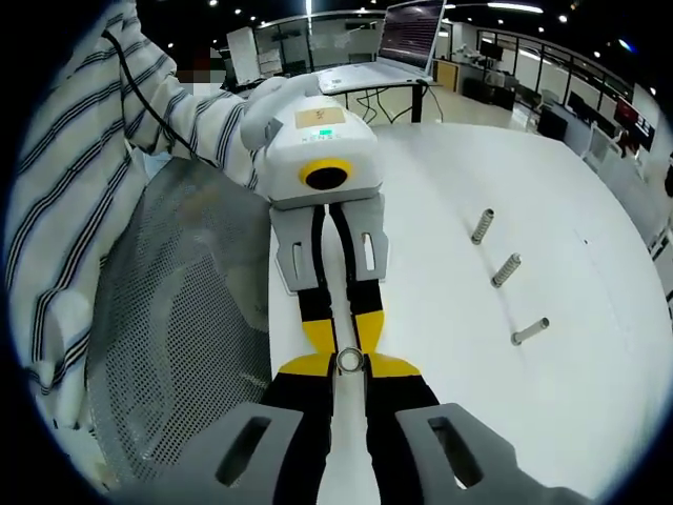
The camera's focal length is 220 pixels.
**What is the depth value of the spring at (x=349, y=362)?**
0.122 meters

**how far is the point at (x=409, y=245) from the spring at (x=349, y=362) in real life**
0.196 meters

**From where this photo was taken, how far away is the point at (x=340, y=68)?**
0.529 meters

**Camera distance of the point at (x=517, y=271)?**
0.240 meters

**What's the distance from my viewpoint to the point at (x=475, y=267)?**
0.253 meters

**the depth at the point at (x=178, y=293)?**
0.180 meters

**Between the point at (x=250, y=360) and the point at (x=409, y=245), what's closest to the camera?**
the point at (x=250, y=360)

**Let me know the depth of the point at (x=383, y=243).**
0.162 meters

